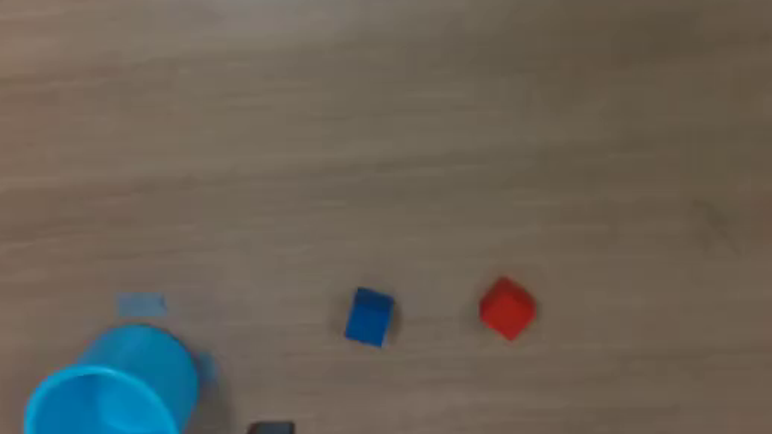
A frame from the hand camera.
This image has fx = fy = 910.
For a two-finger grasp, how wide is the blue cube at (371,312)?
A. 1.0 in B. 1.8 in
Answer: A
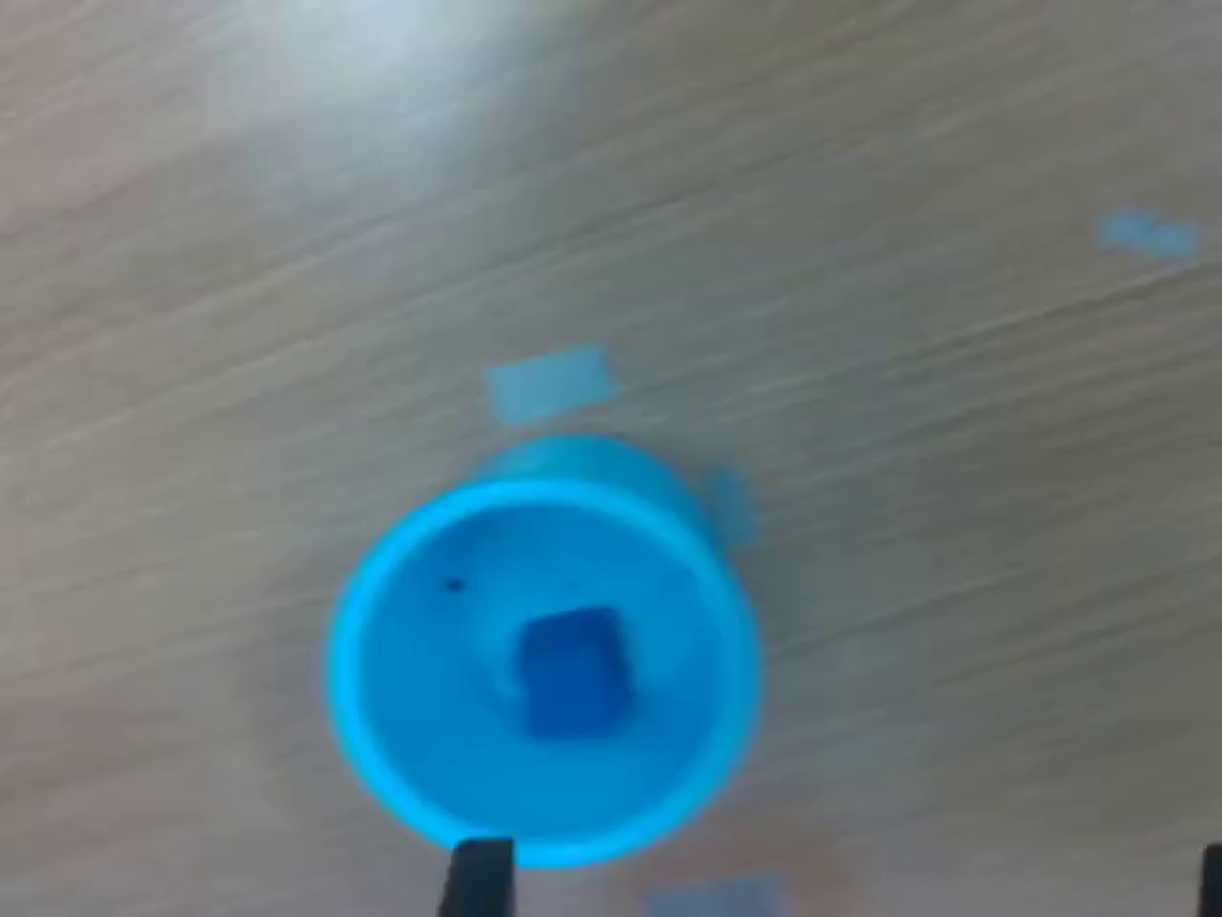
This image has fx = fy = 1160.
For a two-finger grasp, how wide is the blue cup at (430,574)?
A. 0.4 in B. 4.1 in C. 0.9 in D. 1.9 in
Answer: B
